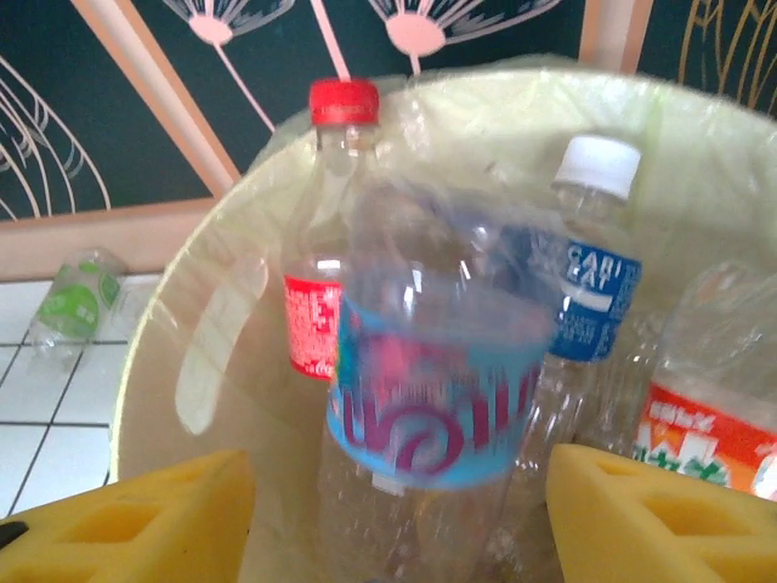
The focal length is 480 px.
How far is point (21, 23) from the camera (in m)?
0.354
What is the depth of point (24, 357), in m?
0.591
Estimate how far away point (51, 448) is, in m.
0.515
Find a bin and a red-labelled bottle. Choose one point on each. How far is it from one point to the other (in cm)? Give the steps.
Bin: pixel (209, 373), depth ≈ 20.6 cm
Red-labelled bottle: pixel (344, 106), depth ≈ 19.9 cm
Gap in the image plane ≈ 12.7 cm
Depth gap = 20.6 - 19.9 = 0.7 cm
Straight-line distance = √(gap in the image plane² + depth gap²) = √(12.7² + 0.7²) = 12.7 cm
